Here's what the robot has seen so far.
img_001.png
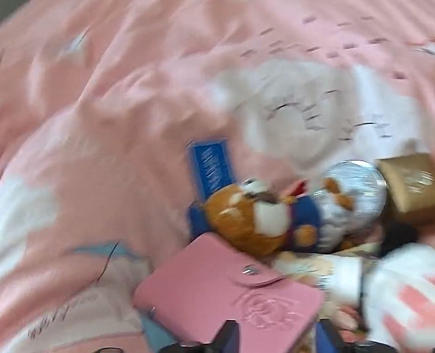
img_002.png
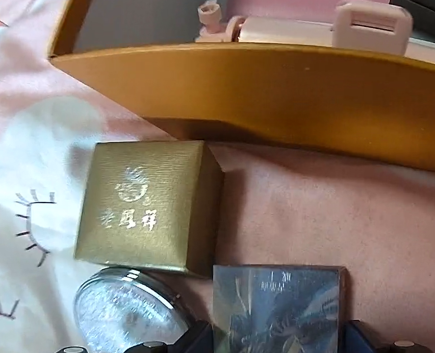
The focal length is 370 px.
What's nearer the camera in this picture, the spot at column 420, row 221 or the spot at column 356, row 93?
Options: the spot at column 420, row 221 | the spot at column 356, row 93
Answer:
the spot at column 356, row 93
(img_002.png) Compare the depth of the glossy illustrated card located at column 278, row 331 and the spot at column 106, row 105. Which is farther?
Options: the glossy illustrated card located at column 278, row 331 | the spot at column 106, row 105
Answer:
the spot at column 106, row 105
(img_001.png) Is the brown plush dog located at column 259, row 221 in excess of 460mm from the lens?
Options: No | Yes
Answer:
No
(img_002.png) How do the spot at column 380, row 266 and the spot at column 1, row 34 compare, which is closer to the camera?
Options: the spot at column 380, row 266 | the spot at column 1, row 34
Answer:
the spot at column 380, row 266
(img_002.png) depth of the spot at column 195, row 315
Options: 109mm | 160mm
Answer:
160mm
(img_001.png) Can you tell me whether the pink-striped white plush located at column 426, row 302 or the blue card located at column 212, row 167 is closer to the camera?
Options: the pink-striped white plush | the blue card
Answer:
the pink-striped white plush
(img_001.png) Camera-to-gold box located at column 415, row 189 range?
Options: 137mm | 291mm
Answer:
291mm
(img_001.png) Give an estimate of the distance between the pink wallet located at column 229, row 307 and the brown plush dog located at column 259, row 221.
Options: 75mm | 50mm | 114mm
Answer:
75mm
